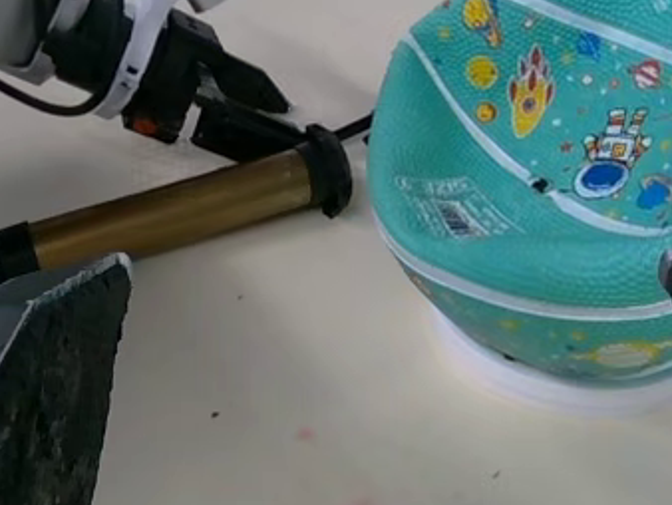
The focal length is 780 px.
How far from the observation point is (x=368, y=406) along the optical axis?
28.9 cm

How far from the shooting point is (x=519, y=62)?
0.941 ft

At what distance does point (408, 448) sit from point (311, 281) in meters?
0.098

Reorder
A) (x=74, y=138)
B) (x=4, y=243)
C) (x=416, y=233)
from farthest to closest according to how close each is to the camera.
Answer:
(x=74, y=138) → (x=4, y=243) → (x=416, y=233)

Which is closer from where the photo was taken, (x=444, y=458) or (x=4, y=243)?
(x=444, y=458)

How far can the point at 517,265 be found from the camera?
0.758 feet

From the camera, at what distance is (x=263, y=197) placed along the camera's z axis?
1.228ft

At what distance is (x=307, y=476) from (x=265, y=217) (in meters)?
0.151

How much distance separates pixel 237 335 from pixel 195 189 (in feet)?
0.274

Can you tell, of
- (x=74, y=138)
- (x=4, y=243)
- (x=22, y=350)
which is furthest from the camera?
(x=74, y=138)

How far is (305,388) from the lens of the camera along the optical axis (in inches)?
11.71

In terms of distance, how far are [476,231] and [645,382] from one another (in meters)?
0.079

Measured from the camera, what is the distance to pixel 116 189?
410mm

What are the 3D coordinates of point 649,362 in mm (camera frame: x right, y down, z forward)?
(95, 33, 238)

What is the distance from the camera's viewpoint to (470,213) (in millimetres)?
278

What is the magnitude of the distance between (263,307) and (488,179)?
4.41 inches

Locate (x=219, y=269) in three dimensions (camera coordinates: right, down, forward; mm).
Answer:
(-53, 7, 357)

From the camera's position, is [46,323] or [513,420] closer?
[46,323]

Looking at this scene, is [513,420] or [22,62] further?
[22,62]

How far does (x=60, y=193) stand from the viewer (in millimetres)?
409

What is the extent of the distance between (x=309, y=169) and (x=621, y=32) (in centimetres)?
16.9

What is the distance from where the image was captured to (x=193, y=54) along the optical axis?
38.9 cm

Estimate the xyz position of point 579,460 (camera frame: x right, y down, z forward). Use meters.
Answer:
(0.082, 0.070, 0.264)
